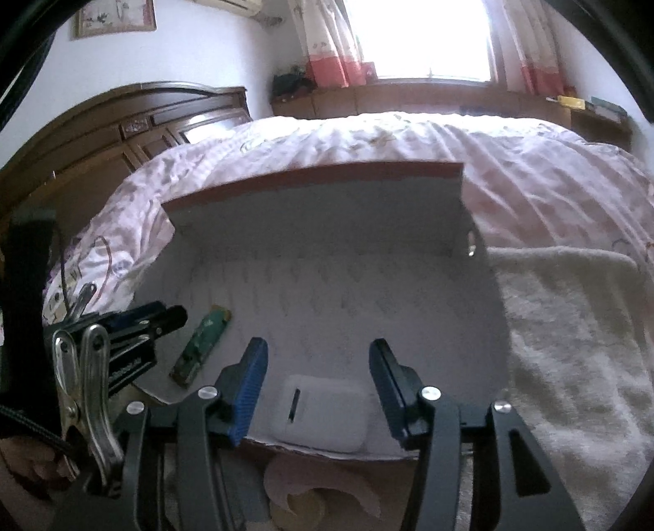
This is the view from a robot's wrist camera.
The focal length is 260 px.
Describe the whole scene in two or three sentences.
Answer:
An open box with a pale interior and a reddish rim sits on a bed, holding a small green object and a white rounded case. Two dark gripper jaws reach in from the bottom of the view. Behind the box are rumpled pink bedding, a carved wooden headboard and a bright window with curtains.
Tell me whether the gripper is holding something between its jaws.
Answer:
No, the gripper jaws are open and empty.
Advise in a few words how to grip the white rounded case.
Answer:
Gently, by its opposite sides.
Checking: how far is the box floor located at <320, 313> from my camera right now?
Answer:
From where the picture was taken, the box floor located at <320, 313> is about 19.2 cm away.
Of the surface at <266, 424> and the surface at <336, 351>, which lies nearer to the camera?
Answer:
Of the surface at <266, 424> and the surface at <336, 351>, the shallower in depth is the surface at <266, 424>.
